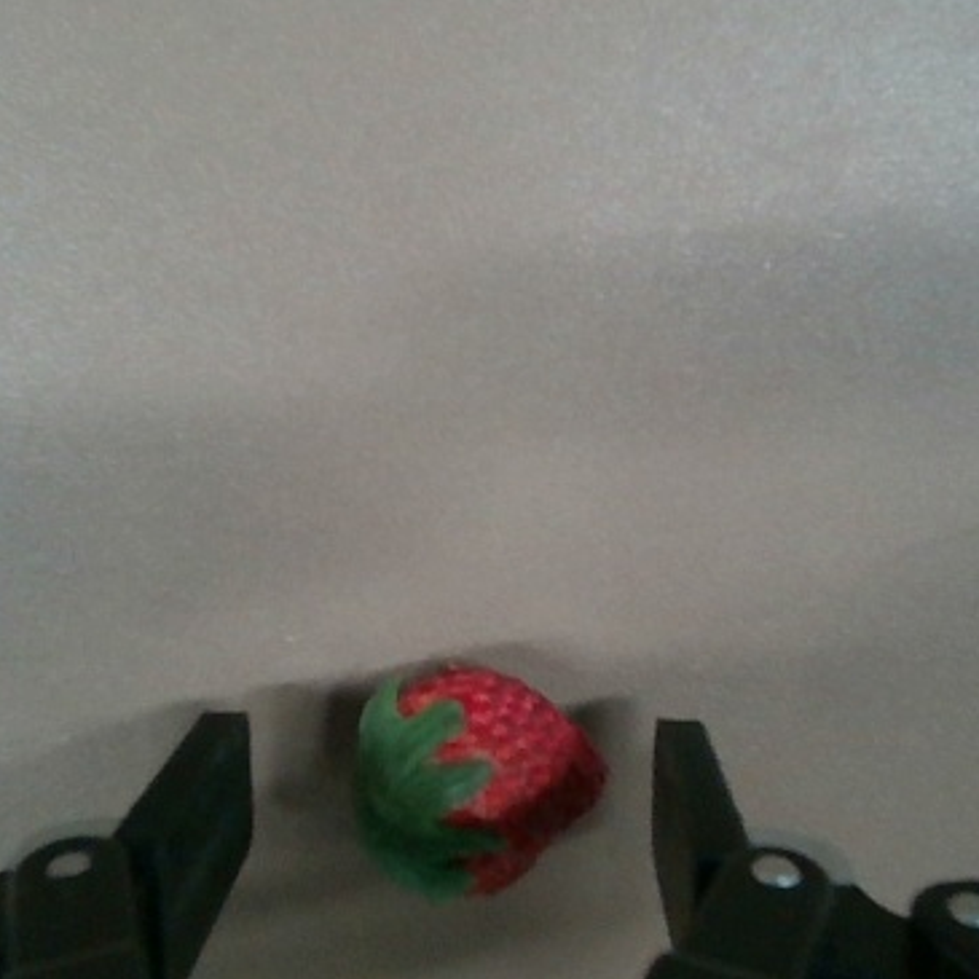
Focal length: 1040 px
From this photo, how wide is the strawberry near (473,768)? Best guess: 31 mm.
Find the depth of the strawberry near (473,768). Somewhere near 137 mm.
